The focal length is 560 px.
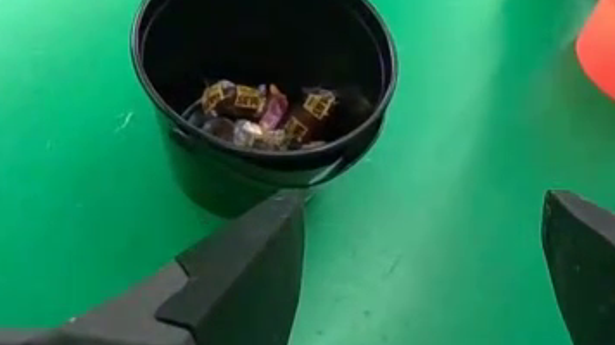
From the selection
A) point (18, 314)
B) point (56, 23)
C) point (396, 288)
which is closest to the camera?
point (18, 314)

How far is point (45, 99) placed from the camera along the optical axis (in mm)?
404

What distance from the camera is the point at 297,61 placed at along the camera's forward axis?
39.5 cm

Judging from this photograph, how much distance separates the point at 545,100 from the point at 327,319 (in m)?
0.287

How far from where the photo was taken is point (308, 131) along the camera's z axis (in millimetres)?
390

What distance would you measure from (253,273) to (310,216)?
0.316m

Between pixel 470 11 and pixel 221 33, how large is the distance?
0.896ft

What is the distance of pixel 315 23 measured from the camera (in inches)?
14.55

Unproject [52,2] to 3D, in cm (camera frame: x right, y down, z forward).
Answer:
(-19.3, -13.1, 44.5)

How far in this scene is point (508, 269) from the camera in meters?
0.398

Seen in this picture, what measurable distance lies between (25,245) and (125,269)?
0.058 metres

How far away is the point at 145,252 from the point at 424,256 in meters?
0.182

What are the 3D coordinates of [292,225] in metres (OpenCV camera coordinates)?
(-0.002, 0.009, 0.095)

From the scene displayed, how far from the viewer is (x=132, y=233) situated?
1.208ft

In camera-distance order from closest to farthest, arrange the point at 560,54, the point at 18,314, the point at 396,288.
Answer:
the point at 18,314 → the point at 396,288 → the point at 560,54

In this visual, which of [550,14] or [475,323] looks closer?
[475,323]

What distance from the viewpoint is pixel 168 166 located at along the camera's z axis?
0.394 m

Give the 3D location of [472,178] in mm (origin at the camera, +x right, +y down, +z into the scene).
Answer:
(131, 5, 432)

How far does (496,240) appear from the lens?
40.8 cm

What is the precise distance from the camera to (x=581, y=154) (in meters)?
0.464

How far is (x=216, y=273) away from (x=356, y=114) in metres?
0.298

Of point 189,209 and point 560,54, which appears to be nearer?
point 189,209

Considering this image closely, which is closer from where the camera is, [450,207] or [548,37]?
[450,207]
